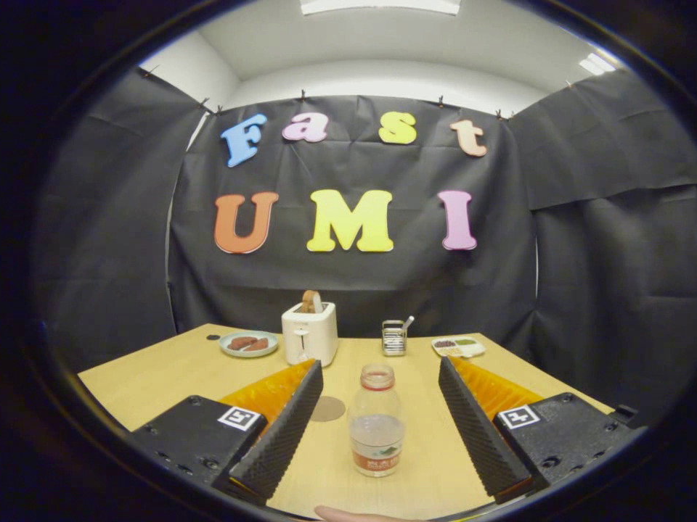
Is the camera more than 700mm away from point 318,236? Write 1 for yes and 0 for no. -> 1
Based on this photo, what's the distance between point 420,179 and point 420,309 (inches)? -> 25.5in
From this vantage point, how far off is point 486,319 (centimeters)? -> 87.9cm
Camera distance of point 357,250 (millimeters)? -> 940mm
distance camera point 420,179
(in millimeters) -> 969mm
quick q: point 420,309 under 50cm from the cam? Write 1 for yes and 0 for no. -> 0
